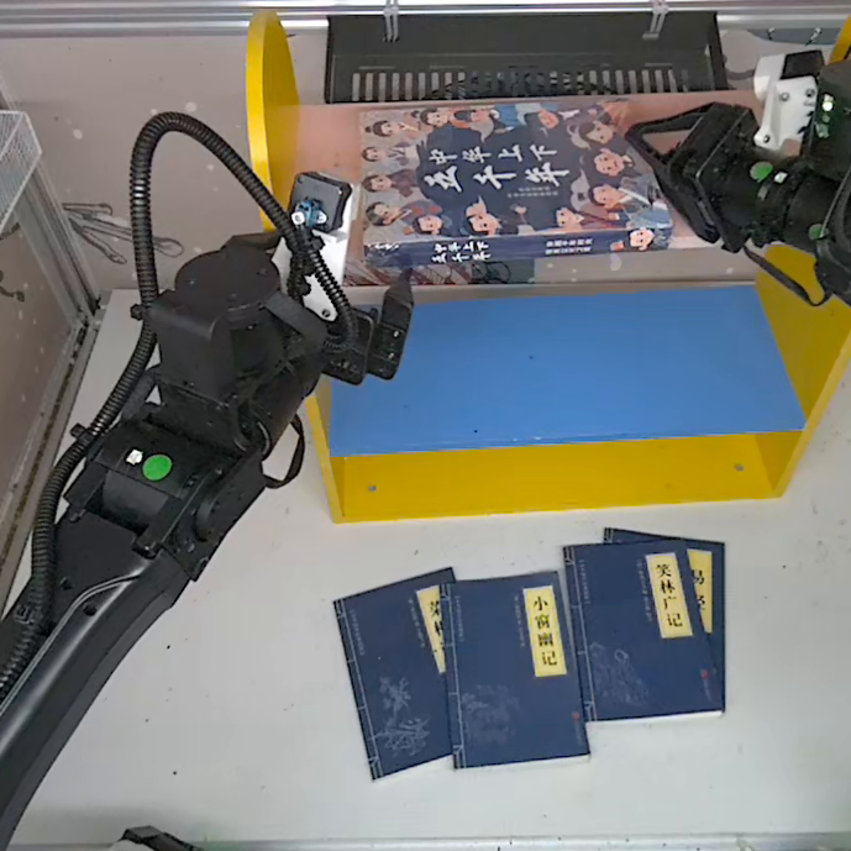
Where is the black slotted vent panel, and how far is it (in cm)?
(373, 59), 94.9 cm
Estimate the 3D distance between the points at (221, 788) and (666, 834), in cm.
40.9
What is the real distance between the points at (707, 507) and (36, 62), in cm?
89.9
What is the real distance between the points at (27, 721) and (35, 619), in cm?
4.7
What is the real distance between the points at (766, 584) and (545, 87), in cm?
62.1
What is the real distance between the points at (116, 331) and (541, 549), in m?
0.654
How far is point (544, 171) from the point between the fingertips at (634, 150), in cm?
7.4
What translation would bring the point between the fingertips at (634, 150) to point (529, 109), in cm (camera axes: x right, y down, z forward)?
-8.1, -4.7, 5.1
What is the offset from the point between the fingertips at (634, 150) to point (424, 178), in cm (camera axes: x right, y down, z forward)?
-16.8, 2.5, -0.8
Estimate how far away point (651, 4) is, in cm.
92.6
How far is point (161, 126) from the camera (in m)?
0.458
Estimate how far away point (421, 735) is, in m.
0.845
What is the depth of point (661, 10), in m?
0.919
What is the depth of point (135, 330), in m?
1.226
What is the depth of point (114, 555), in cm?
45.6
